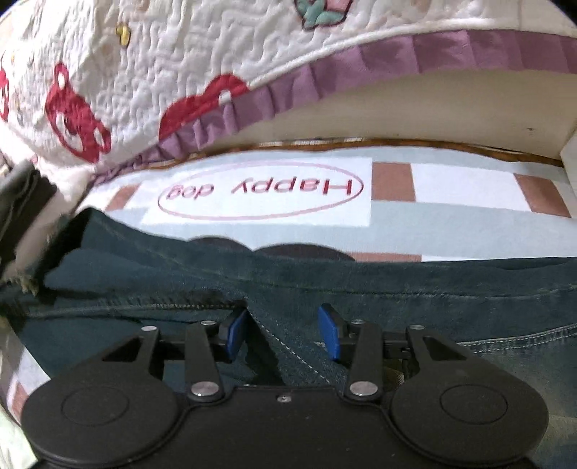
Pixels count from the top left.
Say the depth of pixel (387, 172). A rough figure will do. approximately 263 mm
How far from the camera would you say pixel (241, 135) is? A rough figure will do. approximately 349 mm
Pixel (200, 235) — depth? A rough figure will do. approximately 274 mm
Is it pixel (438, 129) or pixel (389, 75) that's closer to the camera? pixel (389, 75)
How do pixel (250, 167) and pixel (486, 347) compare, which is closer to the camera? pixel (486, 347)
